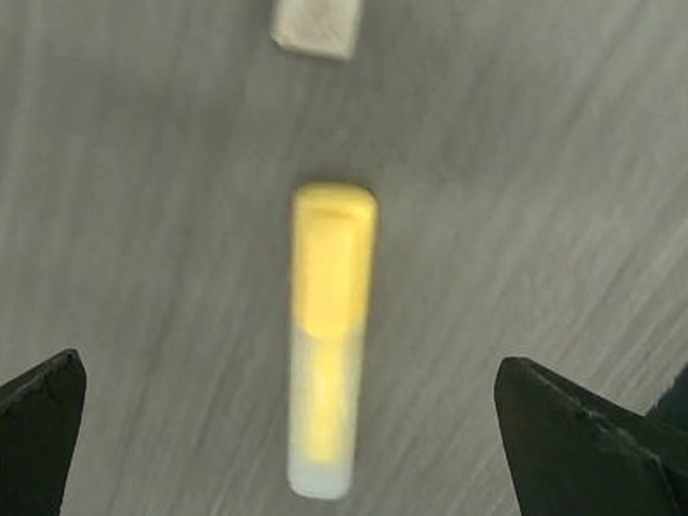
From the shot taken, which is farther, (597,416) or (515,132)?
(515,132)

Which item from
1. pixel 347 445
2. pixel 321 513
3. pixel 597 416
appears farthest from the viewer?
pixel 321 513

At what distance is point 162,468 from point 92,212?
4.33 inches

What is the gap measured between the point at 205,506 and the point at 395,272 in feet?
0.438

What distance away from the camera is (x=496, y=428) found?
0.239 meters

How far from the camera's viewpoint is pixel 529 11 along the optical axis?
178 millimetres

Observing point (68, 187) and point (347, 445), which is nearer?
point (68, 187)

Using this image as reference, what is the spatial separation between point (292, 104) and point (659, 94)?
0.325 ft

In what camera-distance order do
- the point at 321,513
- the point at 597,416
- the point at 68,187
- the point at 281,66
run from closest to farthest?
1. the point at 597,416
2. the point at 281,66
3. the point at 68,187
4. the point at 321,513

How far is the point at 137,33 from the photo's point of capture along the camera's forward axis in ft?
0.624

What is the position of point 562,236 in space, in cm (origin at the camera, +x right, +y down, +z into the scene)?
(6.5, -0.6, 20.5)

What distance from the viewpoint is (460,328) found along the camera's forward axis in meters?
0.223

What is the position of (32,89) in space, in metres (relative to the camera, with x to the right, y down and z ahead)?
(-0.093, -0.050, 0.200)

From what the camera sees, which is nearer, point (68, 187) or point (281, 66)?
point (281, 66)

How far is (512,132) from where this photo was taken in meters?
0.193

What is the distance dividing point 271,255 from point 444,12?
88 millimetres

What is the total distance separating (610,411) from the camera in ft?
0.356

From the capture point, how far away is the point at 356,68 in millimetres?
189

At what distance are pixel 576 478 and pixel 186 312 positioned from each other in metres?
0.152

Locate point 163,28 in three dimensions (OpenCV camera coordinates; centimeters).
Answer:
(-5.0, -6.4, 18.9)

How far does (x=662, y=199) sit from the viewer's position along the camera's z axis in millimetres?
197

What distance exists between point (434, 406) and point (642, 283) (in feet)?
0.259

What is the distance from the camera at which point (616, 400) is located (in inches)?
9.03
